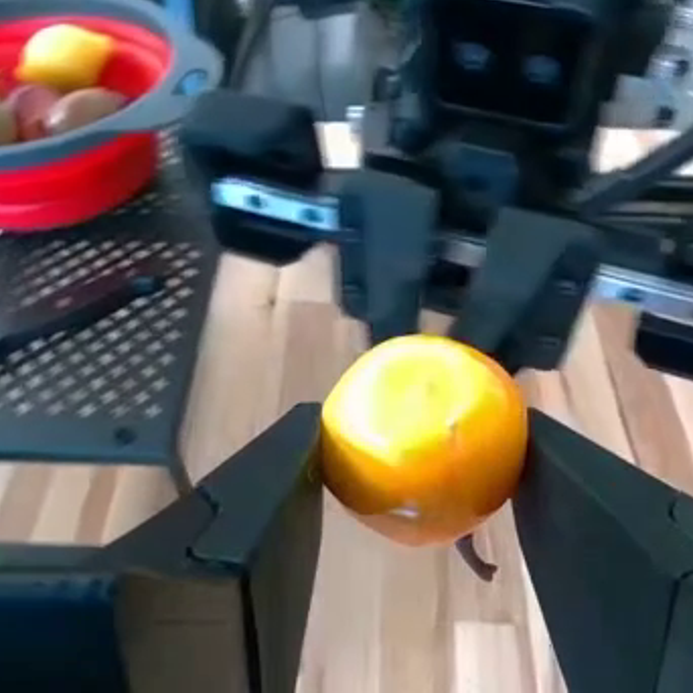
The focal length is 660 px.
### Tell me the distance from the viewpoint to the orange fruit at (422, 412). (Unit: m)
0.089m

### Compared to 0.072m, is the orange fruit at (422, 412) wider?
no

